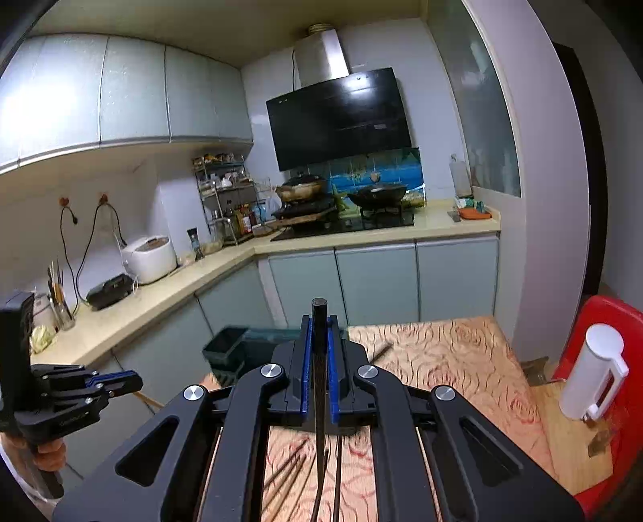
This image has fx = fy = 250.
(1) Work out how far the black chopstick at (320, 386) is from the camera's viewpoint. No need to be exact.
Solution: 0.1 m
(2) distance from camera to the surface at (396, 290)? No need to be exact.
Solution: 1.1 m
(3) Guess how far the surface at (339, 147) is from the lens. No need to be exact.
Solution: 1.4 m
